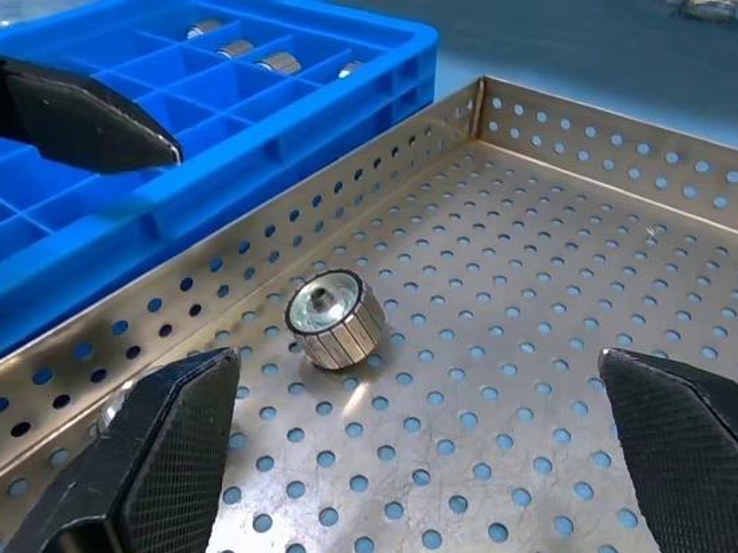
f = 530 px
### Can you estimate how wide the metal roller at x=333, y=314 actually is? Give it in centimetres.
It measures about 3.3 cm.

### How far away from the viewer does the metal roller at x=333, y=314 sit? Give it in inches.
About 7.9 in from the camera.

